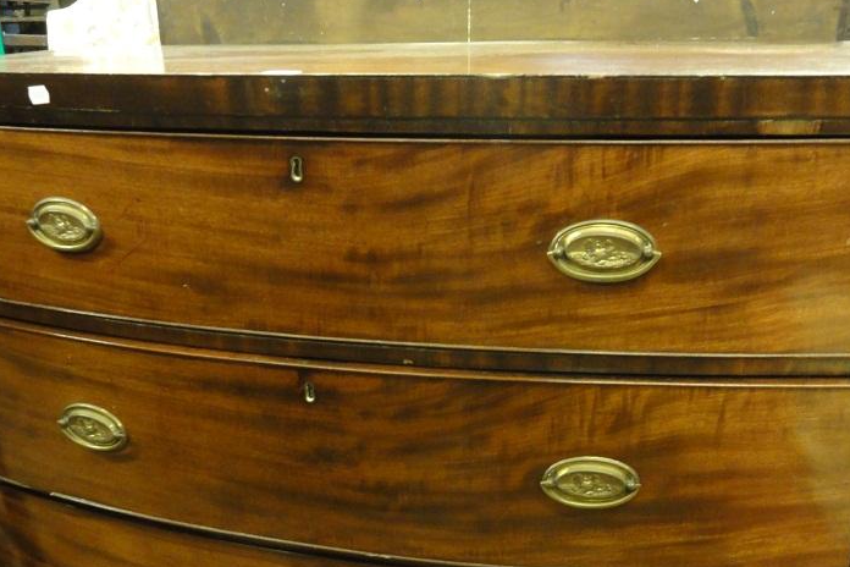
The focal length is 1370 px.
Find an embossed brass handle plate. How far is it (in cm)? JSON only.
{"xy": [603, 251], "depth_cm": 123.3}
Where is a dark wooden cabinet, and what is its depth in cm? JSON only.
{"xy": [439, 397], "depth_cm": 132.3}
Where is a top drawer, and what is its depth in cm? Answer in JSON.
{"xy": [432, 235], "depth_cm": 125.4}
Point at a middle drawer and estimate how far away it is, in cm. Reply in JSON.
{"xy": [429, 456], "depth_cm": 135.8}
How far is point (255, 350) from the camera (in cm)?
135.9
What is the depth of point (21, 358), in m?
1.481
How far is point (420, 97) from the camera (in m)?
1.204
